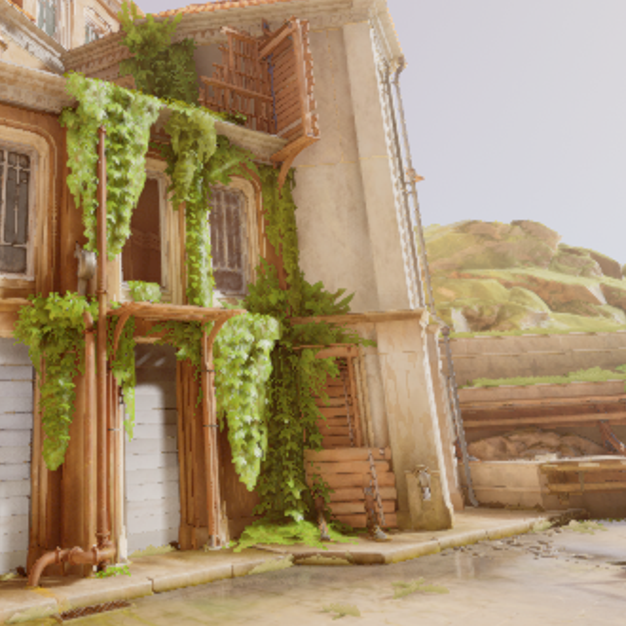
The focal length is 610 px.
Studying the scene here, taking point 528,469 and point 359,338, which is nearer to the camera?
point 359,338

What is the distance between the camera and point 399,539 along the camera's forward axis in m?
12.5

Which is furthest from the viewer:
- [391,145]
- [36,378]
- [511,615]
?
[391,145]

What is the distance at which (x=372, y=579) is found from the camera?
33.6 ft

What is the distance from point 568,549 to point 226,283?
1172cm

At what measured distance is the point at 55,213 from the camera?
1090 cm

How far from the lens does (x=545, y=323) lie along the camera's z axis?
25.4 m

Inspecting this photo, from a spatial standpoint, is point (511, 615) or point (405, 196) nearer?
point (511, 615)

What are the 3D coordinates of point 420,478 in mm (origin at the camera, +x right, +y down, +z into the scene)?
(2023, 3280, 13358)

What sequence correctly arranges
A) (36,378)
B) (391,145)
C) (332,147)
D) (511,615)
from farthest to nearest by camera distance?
(391,145)
(332,147)
(36,378)
(511,615)

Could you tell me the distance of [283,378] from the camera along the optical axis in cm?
1381

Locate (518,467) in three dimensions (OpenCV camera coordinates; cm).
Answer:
(471, 358, 1623)

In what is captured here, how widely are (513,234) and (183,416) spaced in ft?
85.2

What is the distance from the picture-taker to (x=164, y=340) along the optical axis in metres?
12.0

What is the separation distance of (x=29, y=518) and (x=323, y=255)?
8546mm

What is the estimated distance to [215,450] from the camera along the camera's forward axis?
12196 mm

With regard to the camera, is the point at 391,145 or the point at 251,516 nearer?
the point at 251,516

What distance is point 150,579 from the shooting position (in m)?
9.41

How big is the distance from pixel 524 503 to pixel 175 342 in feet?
30.5

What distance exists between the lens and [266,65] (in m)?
15.3

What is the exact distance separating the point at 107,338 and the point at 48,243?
216cm

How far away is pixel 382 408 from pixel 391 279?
293 cm

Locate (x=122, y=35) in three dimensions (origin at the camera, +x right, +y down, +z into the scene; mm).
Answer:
(-5198, -7659, 15384)
